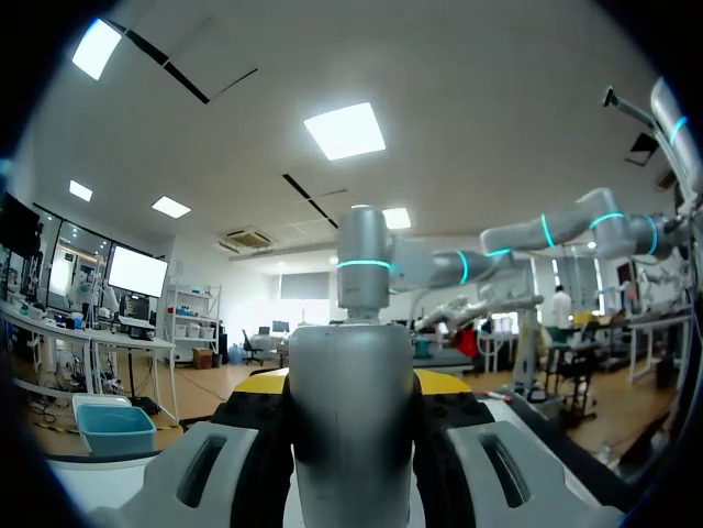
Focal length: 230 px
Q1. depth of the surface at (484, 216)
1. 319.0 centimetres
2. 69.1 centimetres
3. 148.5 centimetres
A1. 1. 319.0 centimetres

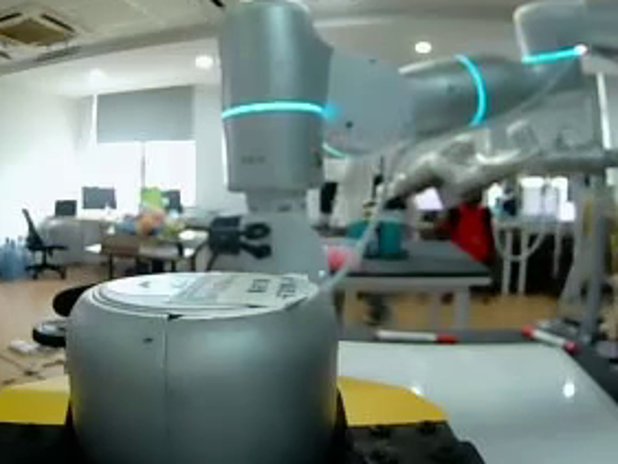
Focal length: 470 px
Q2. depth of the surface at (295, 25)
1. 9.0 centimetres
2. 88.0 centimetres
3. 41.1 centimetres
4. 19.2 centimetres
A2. 3. 41.1 centimetres

